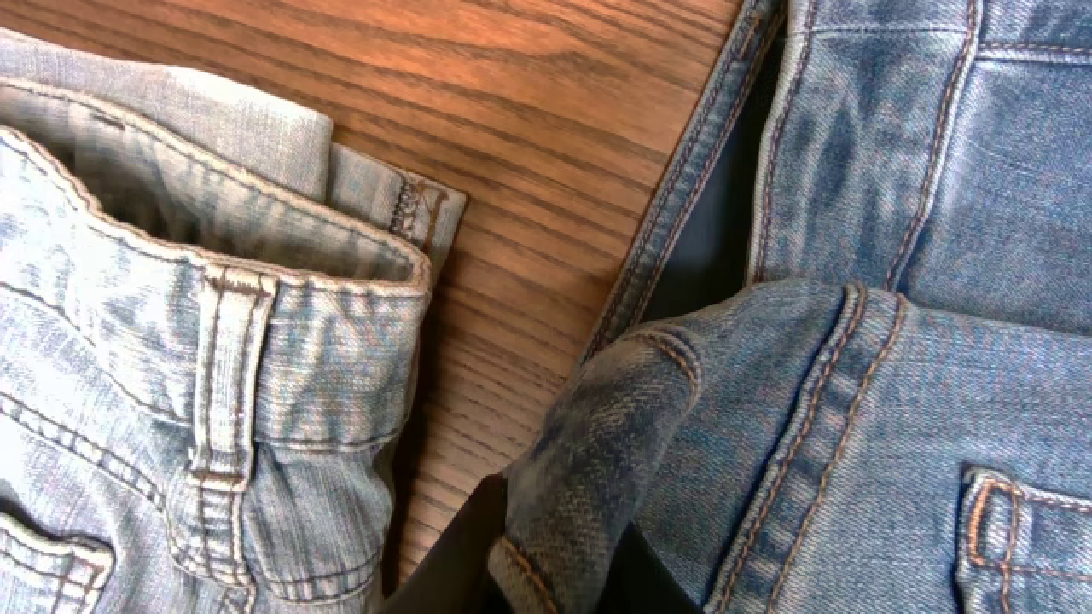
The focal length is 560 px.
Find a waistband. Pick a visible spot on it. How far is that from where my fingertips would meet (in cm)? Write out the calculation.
Where the fingertips would meet: at (542, 504), depth ≈ 9.5 cm
Waistband: at (120, 280), depth ≈ 10.7 cm
Forward = object depth - fingertip depth = 10.7 - 9.5 = 1.2 cm
Right of the fingertips ≈ -8.2 cm
Down from the fingertips ≈ -3.9 cm
Distance = √(forward² + right² + down²) = √(1.2² + (-8.2)² + (-3.9)²) = 9.2 cm
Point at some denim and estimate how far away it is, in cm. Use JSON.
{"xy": [214, 304], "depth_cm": 10.5}
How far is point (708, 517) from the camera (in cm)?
12.7
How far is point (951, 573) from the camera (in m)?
0.127
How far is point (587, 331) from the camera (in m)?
0.154
